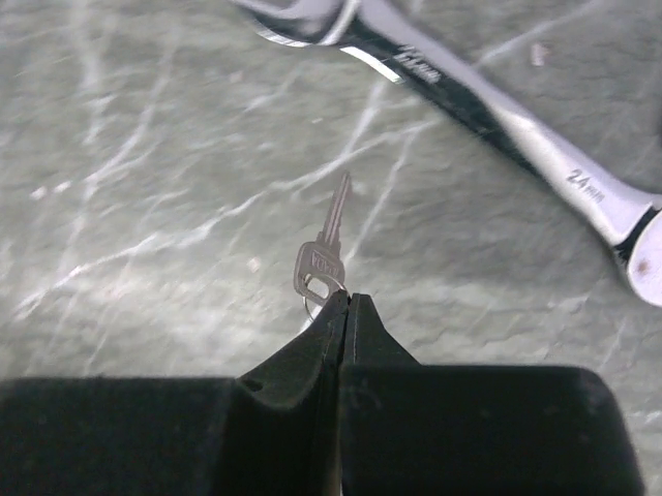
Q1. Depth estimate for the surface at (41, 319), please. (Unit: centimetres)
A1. 21.4 cm

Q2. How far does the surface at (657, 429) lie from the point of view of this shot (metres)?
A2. 0.198 m

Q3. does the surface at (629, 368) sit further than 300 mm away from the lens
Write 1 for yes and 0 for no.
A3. 0

